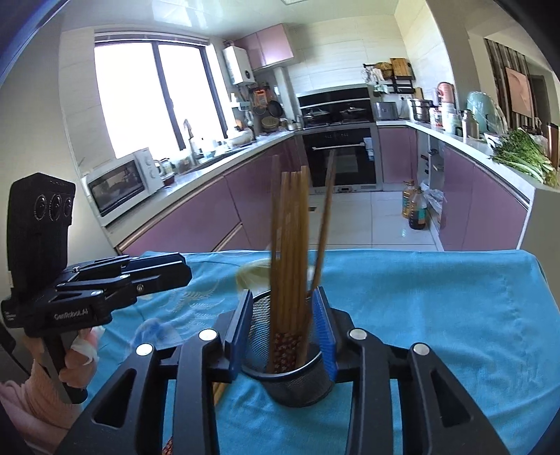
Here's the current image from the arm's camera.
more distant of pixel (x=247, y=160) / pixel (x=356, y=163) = Pixel (x=356, y=163).
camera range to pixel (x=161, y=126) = 137.2 centimeters.
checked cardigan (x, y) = Not visible.
